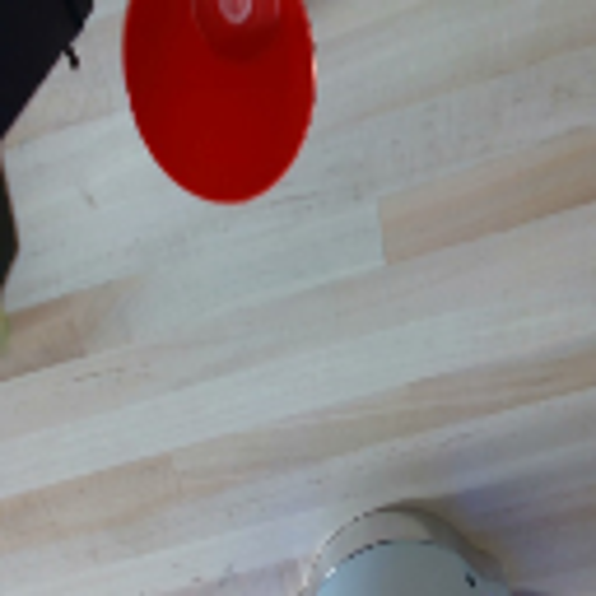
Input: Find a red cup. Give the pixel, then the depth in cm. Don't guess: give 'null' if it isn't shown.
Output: x=221, y=90, 28.1 cm
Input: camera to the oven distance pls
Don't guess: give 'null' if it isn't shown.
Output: null
